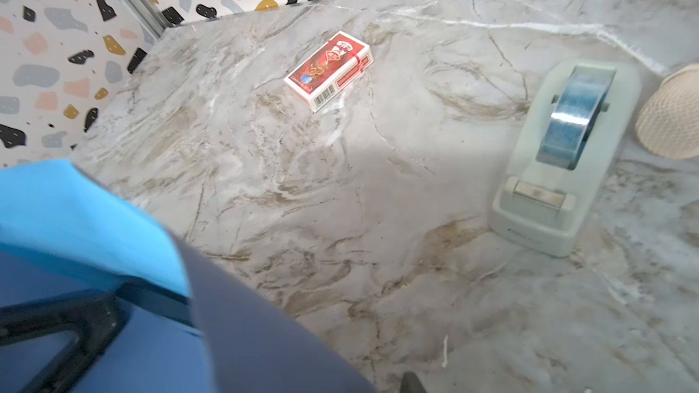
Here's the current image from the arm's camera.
### what length is the red card pack
Measure in millimetres. Digits only.
90

